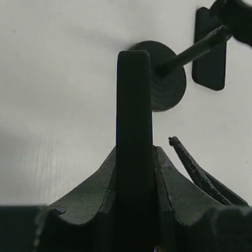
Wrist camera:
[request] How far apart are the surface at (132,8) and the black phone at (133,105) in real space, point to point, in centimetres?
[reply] I get 41.0 centimetres.
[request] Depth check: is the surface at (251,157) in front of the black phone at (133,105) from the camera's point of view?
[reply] no
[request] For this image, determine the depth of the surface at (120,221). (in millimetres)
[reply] It's about 90 millimetres away.
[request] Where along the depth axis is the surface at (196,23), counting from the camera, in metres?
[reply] Close to 0.549 metres.
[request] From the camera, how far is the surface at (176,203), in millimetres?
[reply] Estimated at 81 millimetres.
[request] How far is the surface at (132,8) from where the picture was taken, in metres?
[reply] I'd estimate 0.475 metres.
